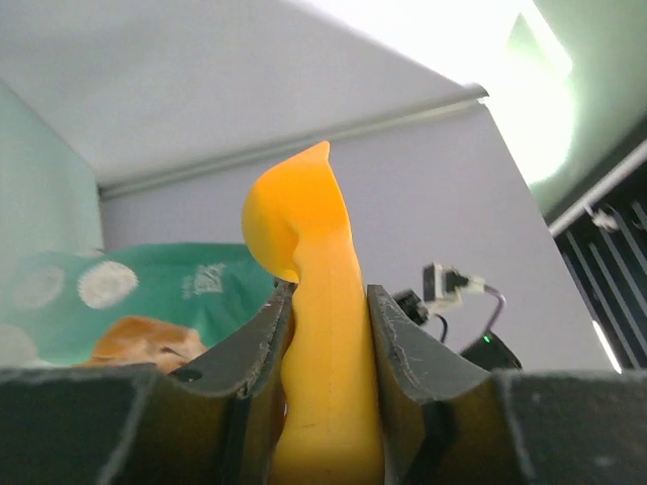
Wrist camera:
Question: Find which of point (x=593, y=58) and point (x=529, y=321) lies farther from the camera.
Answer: Point (x=593, y=58).

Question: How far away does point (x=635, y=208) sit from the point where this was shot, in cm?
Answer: 196.4 centimetres.

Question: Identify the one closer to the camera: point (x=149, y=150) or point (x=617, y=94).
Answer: Point (x=149, y=150).

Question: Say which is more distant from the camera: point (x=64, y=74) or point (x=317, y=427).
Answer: Point (x=64, y=74).

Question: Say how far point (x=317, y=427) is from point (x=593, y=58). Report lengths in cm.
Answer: 165.8 centimetres.

